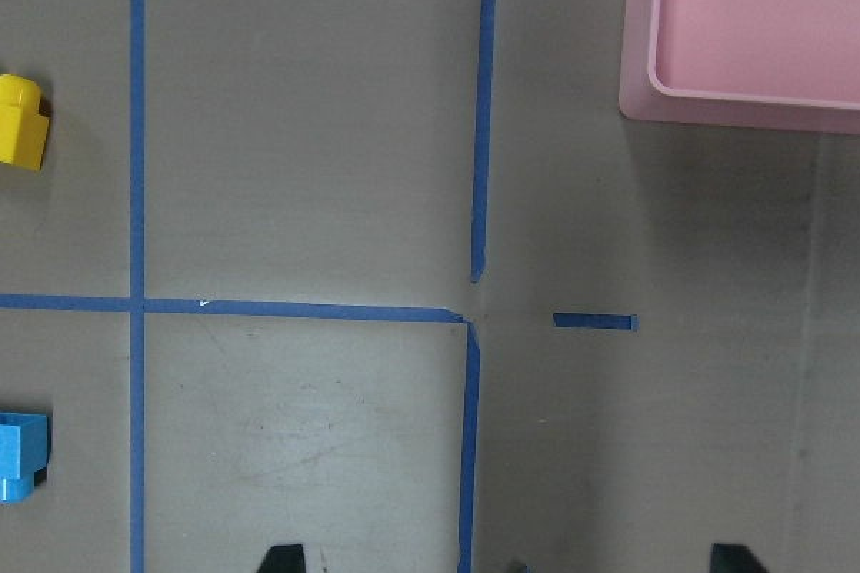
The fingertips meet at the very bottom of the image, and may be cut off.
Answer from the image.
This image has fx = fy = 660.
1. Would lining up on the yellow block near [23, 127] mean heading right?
no
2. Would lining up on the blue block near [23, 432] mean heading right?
no
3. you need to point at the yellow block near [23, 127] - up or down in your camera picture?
Up, toward the yellow block near [23, 127].
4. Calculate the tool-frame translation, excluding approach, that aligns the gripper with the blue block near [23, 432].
The gripper should go 31.4 cm left and 5.4 cm down.
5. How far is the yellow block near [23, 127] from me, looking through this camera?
About 43.4 cm.
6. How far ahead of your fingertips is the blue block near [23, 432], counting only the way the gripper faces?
28.5 cm or so.
